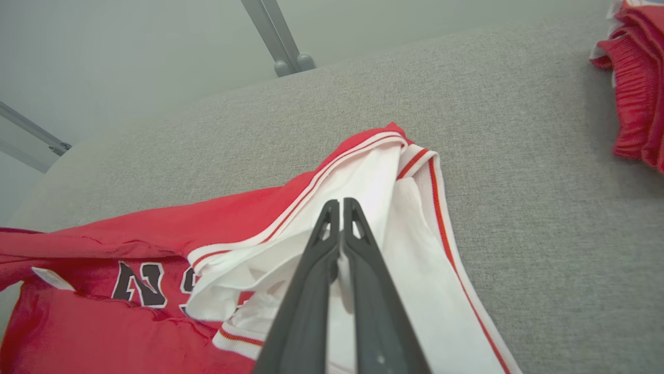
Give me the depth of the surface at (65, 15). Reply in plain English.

It's roughly 59.2 centimeters from the lens.

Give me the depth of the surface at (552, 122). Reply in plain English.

It's roughly 18.1 centimeters from the lens.

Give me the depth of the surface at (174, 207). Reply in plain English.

It's roughly 24.1 centimeters from the lens.

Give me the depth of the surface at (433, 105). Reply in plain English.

It's roughly 22.4 centimeters from the lens.

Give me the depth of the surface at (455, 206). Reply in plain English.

It's roughly 16.8 centimeters from the lens.

